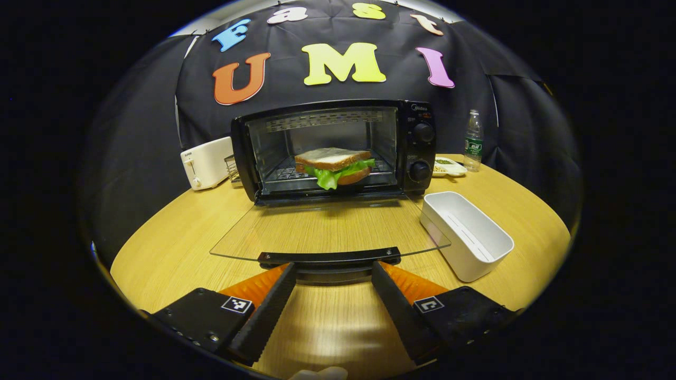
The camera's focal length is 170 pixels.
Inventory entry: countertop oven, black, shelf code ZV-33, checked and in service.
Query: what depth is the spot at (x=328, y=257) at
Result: 15.0 cm
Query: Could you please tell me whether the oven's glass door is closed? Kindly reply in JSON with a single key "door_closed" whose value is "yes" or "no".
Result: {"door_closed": "no"}
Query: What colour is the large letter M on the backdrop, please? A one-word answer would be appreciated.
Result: Yellow
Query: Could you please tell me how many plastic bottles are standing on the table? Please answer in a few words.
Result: One bottle
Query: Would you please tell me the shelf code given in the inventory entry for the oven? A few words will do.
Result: Shelf code ZV-33
